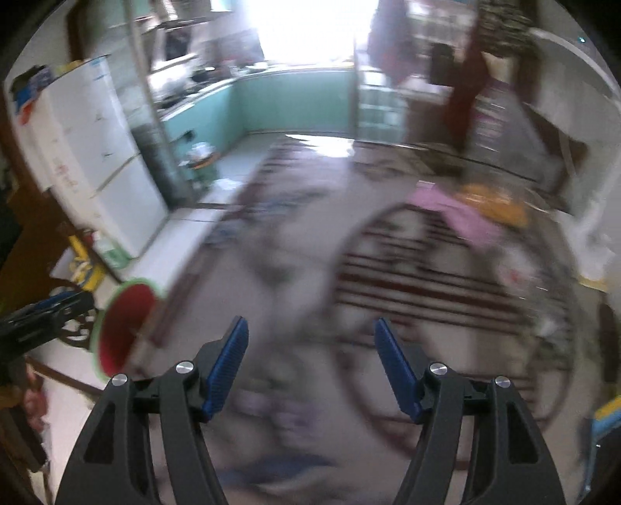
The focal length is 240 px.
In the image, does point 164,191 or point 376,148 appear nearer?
point 376,148

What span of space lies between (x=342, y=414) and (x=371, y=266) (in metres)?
0.191

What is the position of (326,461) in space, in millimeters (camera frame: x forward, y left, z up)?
(173, -15, -196)

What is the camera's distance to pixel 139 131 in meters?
1.220

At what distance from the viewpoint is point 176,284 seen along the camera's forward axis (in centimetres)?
32.2

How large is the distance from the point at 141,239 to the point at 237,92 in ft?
6.251

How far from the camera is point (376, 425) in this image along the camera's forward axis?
19.2 centimetres

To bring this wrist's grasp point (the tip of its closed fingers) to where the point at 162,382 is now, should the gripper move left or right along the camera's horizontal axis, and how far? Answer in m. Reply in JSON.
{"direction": "left", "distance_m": 0.052}

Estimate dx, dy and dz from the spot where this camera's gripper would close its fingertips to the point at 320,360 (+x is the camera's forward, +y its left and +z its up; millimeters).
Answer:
(114, -9, -70)

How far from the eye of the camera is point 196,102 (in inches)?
62.50

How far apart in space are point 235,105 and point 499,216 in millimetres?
2737

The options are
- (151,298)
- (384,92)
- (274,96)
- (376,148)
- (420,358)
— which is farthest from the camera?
(274,96)

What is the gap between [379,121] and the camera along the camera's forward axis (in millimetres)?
927

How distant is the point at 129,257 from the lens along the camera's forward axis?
4.664 feet

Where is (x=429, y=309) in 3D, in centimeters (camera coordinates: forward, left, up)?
(26.6, -14.7, -6.0)

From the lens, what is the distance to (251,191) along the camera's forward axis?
445 millimetres

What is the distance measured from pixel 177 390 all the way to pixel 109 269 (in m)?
0.675

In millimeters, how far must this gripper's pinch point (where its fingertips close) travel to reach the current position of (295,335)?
144

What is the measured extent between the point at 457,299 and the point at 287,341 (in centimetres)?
22.3

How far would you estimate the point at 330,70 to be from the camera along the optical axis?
5.769 feet

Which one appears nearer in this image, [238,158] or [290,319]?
[290,319]

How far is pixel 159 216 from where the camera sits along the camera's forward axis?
5.174ft

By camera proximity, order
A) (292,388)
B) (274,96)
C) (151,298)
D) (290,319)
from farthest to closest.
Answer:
(274,96)
(151,298)
(290,319)
(292,388)

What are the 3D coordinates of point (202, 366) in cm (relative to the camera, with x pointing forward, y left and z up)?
(7.7, 4.1, -3.9)

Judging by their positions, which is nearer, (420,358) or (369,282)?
(420,358)

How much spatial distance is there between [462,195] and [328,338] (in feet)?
1.192

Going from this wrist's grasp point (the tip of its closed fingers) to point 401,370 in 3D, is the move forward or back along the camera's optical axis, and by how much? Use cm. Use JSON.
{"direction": "back", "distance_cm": 5.0}
